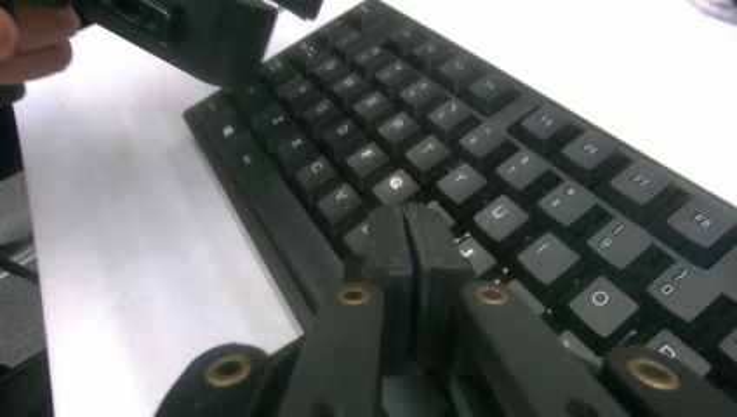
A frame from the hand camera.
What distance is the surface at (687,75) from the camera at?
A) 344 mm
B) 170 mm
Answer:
B
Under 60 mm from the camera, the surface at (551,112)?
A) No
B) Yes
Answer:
A
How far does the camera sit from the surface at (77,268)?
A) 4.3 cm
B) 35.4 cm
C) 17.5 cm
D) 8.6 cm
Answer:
C
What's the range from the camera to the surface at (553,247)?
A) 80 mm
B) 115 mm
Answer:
B
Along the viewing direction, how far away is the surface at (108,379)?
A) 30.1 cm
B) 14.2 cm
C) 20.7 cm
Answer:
B
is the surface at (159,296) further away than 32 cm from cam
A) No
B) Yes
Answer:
A
